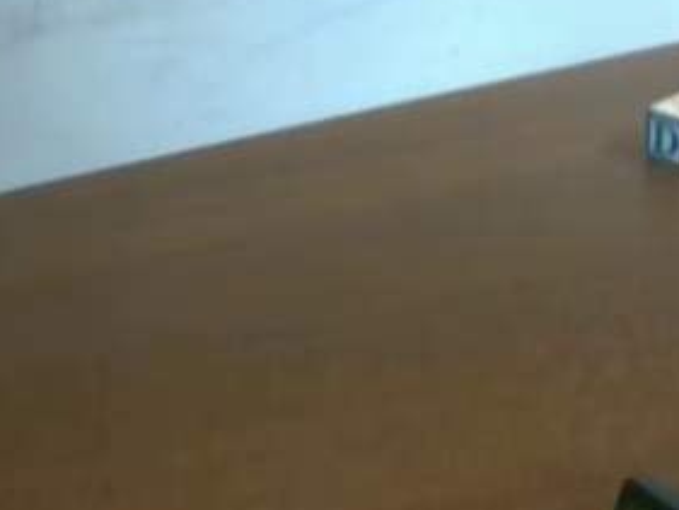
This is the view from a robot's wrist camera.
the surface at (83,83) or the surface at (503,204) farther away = the surface at (83,83)
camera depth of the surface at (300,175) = 55 centimeters
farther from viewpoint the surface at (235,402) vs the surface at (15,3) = the surface at (15,3)
